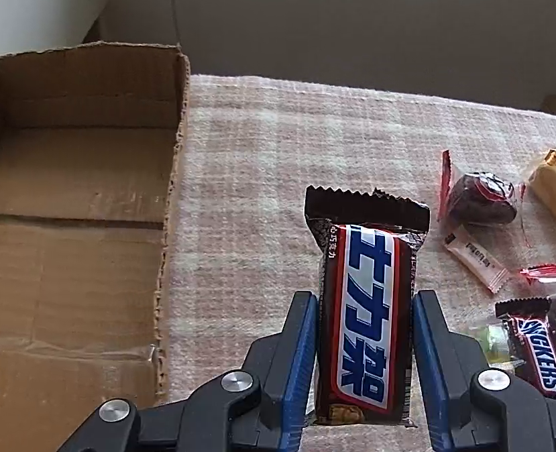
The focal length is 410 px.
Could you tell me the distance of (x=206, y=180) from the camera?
0.260 m

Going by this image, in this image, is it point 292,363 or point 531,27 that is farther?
point 531,27

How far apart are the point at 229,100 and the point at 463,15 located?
22.07 inches

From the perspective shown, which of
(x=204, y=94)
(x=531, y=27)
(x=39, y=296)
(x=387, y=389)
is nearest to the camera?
(x=387, y=389)

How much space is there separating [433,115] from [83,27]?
529 millimetres

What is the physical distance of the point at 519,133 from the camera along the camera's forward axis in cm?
31.7

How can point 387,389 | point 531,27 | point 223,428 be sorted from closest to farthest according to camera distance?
point 223,428
point 387,389
point 531,27

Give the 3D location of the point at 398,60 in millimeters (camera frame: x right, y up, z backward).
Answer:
(217, 312, -706)

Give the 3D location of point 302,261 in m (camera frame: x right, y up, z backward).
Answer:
(0.013, -0.020, -0.234)

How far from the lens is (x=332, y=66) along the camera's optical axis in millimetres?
717

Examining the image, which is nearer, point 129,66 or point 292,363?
point 292,363

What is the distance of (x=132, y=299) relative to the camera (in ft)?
0.688

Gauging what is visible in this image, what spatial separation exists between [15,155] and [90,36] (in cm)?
48.4

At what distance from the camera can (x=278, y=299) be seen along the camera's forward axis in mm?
222

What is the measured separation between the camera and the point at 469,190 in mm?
237

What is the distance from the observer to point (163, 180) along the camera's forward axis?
0.818ft

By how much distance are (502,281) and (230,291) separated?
6.59 inches

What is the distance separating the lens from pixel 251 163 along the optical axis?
0.268 meters

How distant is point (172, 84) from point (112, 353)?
16.4 cm

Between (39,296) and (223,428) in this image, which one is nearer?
(223,428)

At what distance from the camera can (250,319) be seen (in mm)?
214

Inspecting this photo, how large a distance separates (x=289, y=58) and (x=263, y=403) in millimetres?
706

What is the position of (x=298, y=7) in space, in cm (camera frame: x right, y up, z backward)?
(2.1, 35.9, -61.7)
